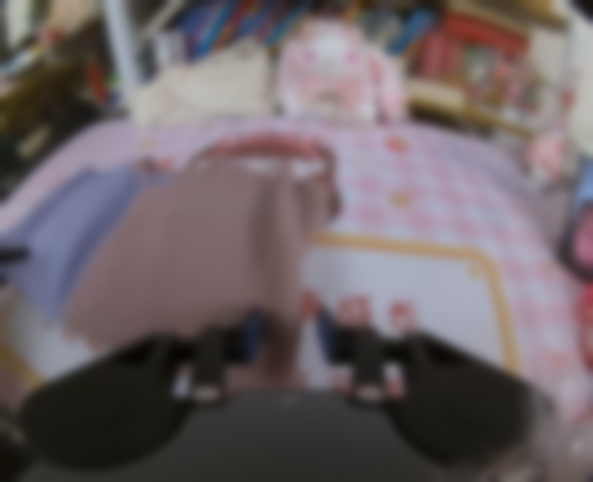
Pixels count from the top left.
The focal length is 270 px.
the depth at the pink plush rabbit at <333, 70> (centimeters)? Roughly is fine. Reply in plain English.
35 centimetres or so.
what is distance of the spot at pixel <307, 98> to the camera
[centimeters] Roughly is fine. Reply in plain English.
Close to 40 centimetres.
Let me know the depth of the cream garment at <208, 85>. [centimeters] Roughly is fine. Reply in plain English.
Approximately 45 centimetres.
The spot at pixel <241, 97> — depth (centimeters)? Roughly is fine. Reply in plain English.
44 centimetres from the camera.
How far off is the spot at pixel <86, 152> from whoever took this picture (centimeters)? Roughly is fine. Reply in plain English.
Close to 44 centimetres.
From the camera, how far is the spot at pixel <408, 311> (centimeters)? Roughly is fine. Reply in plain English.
About 19 centimetres from the camera.
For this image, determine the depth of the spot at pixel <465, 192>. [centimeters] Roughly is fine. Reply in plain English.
That's 29 centimetres.
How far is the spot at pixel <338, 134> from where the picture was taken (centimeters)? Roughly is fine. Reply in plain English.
Approximately 39 centimetres.
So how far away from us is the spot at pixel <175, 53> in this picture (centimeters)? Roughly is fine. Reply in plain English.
I'd estimate 46 centimetres.
